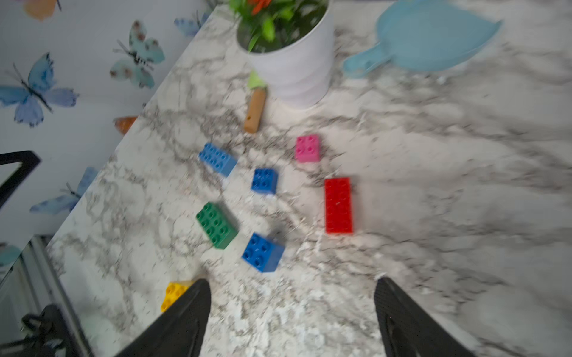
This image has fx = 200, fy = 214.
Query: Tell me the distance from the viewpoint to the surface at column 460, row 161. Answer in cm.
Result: 23.0 cm
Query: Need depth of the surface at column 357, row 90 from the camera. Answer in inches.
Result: 12.2 in
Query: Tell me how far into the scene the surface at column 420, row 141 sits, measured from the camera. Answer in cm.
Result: 25.2 cm
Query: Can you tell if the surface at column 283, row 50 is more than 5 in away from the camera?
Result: yes
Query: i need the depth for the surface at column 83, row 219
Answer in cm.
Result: 42.9 cm
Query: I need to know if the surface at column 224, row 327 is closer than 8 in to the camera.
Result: no
